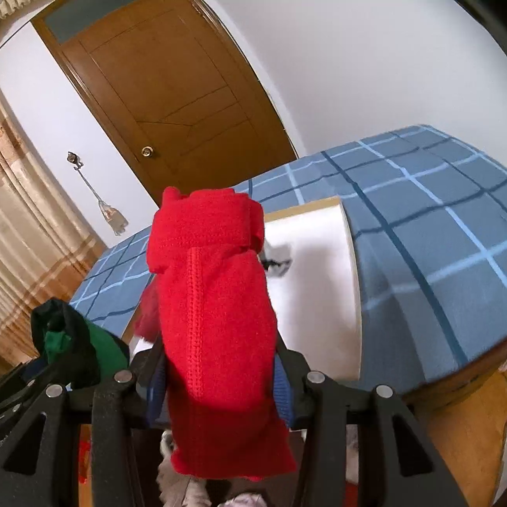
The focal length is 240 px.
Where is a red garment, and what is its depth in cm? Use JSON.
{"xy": [215, 308], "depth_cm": 8.8}
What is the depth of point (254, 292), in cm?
9.3
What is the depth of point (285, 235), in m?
0.345
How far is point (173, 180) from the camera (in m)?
1.487
